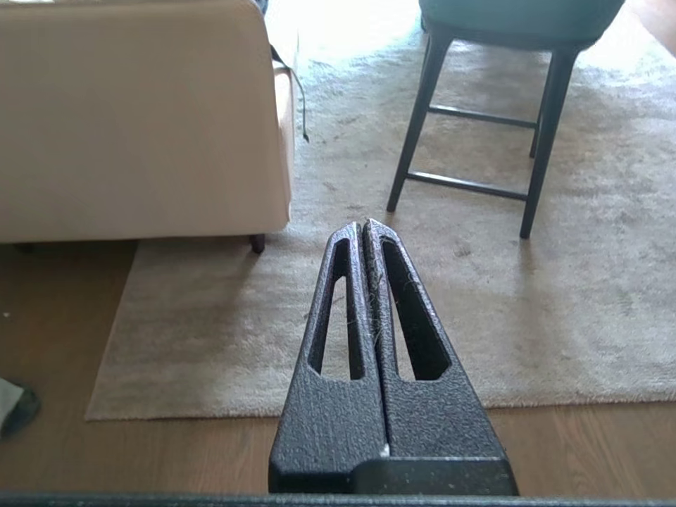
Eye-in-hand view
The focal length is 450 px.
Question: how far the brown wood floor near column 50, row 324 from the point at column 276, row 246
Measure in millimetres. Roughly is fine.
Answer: Roughly 586 millimeters in a straight line.

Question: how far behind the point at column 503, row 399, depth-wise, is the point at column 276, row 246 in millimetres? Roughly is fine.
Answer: Estimated 271 millimeters.

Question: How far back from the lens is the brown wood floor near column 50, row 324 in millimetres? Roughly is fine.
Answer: 1076 millimeters, roughly.

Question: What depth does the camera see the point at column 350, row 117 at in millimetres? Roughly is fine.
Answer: Its depth is about 1594 millimeters.

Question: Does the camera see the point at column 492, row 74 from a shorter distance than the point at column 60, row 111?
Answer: No.

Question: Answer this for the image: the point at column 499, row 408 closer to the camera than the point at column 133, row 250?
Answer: Yes.

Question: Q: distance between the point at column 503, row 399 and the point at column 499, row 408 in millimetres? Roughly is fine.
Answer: My estimate is 21 millimeters.

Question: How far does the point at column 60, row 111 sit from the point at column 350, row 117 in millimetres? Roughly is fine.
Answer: Estimated: 991 millimeters.

